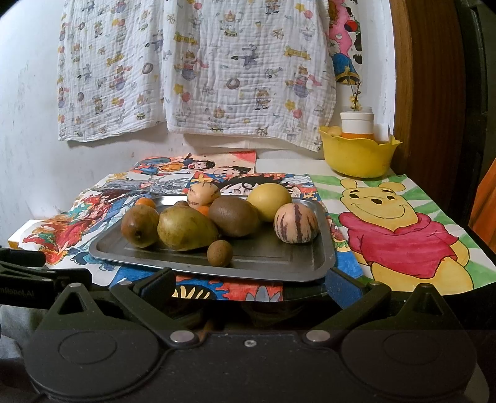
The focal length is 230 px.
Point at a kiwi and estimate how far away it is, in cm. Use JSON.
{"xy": [234, 216], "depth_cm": 27.4}
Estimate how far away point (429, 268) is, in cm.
21.8
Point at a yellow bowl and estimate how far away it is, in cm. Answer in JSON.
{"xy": [356, 155], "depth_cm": 44.9}
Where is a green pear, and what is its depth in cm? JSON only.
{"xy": [186, 228], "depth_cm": 24.5}
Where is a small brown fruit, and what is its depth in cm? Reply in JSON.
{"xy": [219, 253], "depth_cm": 23.0}
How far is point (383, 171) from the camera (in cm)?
46.7
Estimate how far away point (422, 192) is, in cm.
39.8
